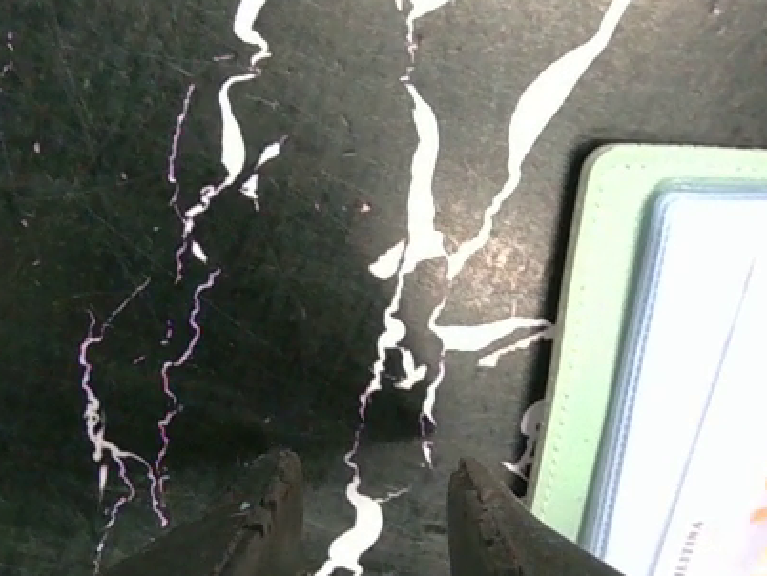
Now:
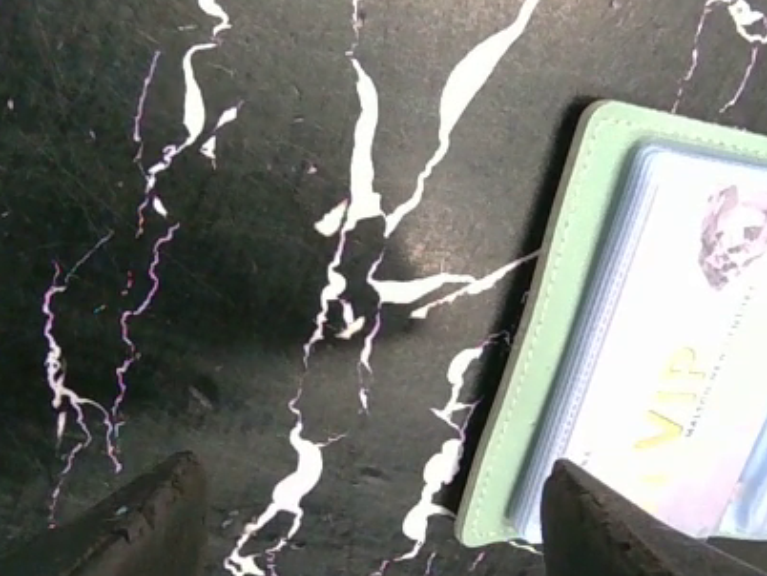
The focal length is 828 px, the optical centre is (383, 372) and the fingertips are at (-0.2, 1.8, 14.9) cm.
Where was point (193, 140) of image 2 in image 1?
[233, 179]
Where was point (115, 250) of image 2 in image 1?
[153, 298]
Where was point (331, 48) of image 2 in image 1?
[383, 74]
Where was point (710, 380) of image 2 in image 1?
out of view
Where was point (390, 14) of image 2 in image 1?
[450, 33]
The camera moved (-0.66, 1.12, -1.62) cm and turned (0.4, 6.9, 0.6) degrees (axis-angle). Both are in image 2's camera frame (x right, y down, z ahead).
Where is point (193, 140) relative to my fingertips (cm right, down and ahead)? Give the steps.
Same point in image 1: (233, 179)
Lens distortion: small
Corrected for the turn = (233, 179) rotated by (-0.4, -6.9, -0.6) degrees = (125, 182)
Shift in x = 125 - 193 = -68 px
Pixels from centre = 125 - 383 = -258 px
Depth = (focal length * move right - pixels from centre * move ahead) / shift = (828 * (-0.66) - (-258) * (-1.62)) / (-68) = (-546.48 - 417.96) / (-68) = -964.44 / (-68) = 14.2 cm
Right of the camera = (x - centre x) * depth / focal length = (193 - 383) * 14.2 / 828 = -3.3 cm
Down from the camera = (y - centre y) * depth / focal length = (140 - 372) * 14.2 / 828 = -4.0 cm
From the fingertips = (right, down, depth) - fingertips = (-3.3, -4.0, 14.2) - (-0.2, 1.8, 14.9) = (-3.1, -5.8, -0.7) cm
Would the fingertips close on that exact spot? no
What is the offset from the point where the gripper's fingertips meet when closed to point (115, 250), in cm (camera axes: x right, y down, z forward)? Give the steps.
Same point in image 1: (153, 298)
Lens distortion: small
Corrected for the turn = (153, 298) rotated by (-0.4, -6.9, -0.6) degrees = (41, 304)
Shift in x = 41 - 115 = -74 px
Pixels from centre = 41 - 383 = -342 px
Depth = (focal length * move right - pixels from centre * move ahead) / shift = (828 * (-0.66) - (-342) * (-1.62)) / (-74) = (-546.48 - 554.04) / (-74) = -1100.52 / (-74) = 14.9 cm
Right of the camera = (x - centre x) * depth / focal length = (115 - 383) * 14.9 / 828 = -4.8 cm
Down from the camera = (y - centre y) * depth / focal length = (250 - 372) * 14.9 / 828 = -2.2 cm
From the fingertips = (right, down, depth) - fingertips = (-4.8, -2.2, 14.9) - (-0.2, 1.8, 14.9) = (-4.6, -4.0, 0.0) cm
Would the fingertips close on that exact spot? no
